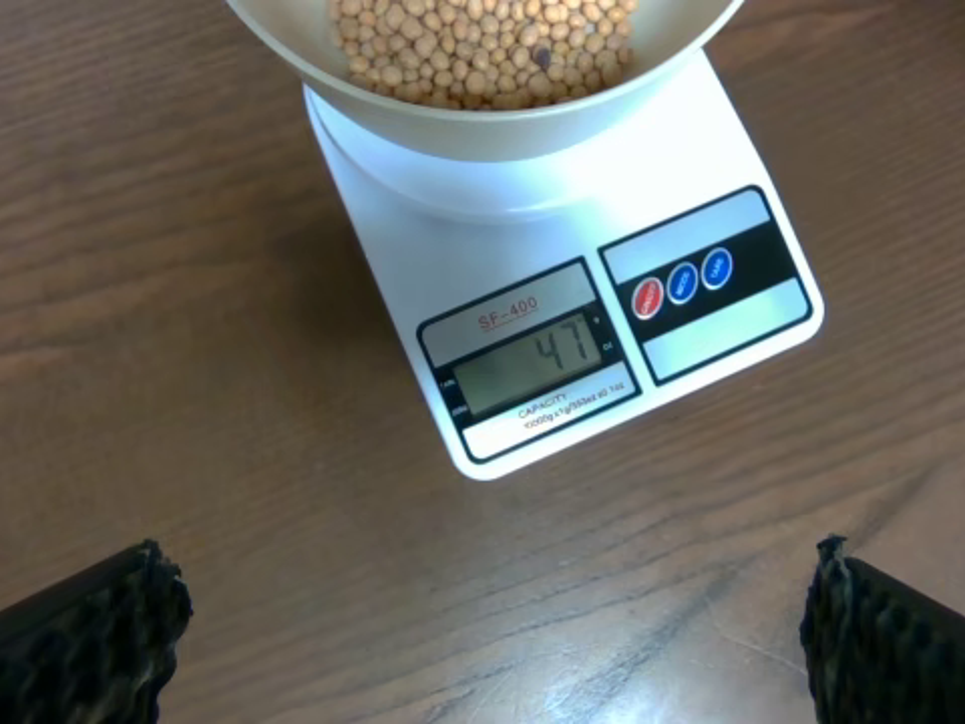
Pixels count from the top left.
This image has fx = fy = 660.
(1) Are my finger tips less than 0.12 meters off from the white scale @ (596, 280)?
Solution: no
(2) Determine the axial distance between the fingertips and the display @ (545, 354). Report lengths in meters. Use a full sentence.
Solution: Only counting the approach direction, the display @ (545, 354) is forward of the fingertip plane by 0.147 meters.
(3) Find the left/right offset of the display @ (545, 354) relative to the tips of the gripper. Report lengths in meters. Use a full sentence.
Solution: The left-right offset of the display @ (545, 354) with respect to the end effector is 0.017 meters right.
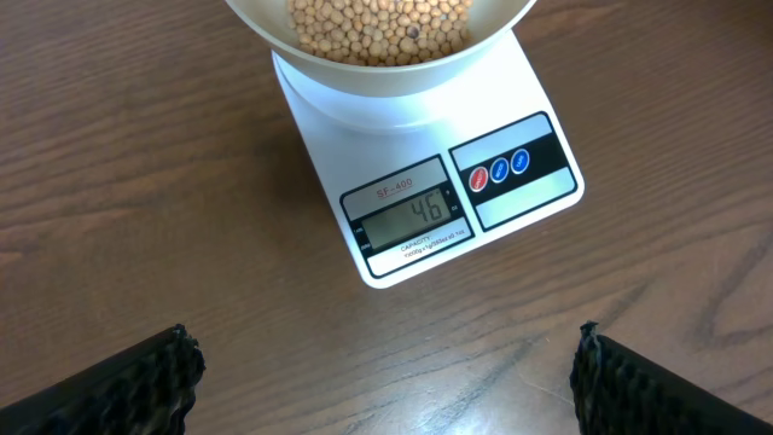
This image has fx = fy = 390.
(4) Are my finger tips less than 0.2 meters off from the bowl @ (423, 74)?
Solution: yes
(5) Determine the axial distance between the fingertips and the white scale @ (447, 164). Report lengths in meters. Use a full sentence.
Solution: Only counting the approach direction, the white scale @ (447, 164) is forward of the fingertip plane by 0.162 meters.
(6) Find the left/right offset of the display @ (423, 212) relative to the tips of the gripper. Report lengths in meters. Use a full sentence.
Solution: The left-right offset of the display @ (423, 212) with respect to the end effector is 0.021 meters right.
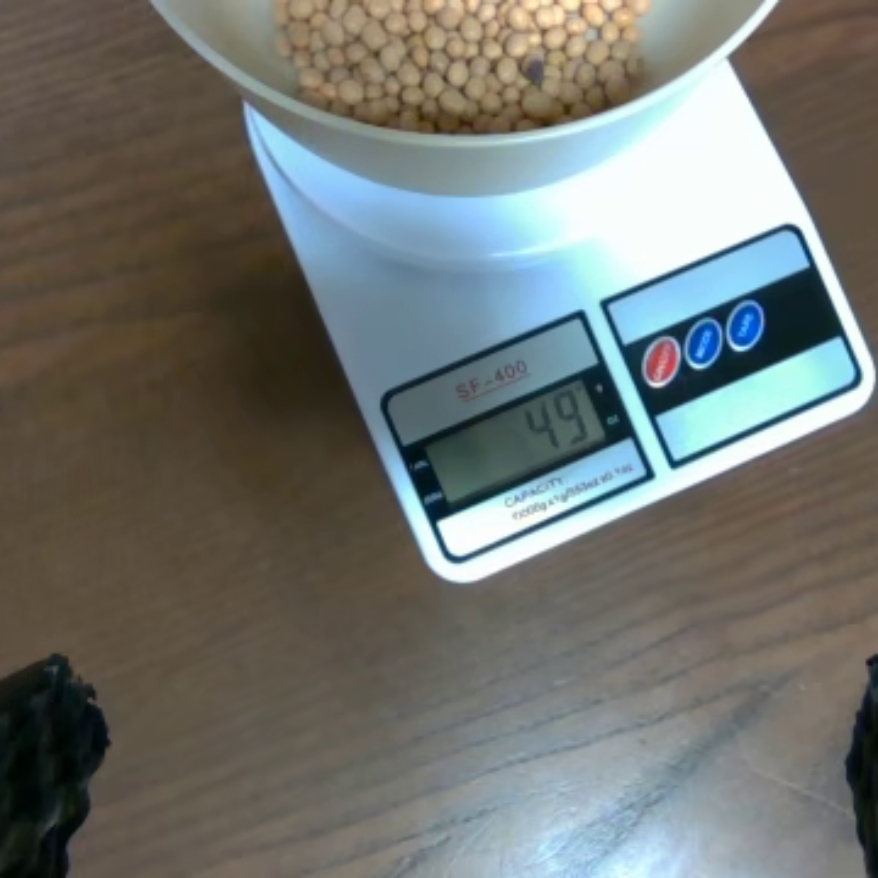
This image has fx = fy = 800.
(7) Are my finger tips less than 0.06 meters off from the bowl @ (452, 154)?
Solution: no
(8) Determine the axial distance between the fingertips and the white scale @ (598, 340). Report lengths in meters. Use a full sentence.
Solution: Only counting the approach direction, the white scale @ (598, 340) is forward of the fingertip plane by 0.161 meters.
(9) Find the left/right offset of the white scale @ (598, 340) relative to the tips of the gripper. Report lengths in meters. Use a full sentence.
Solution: The left-right offset of the white scale @ (598, 340) with respect to the end effector is 0.036 meters right.
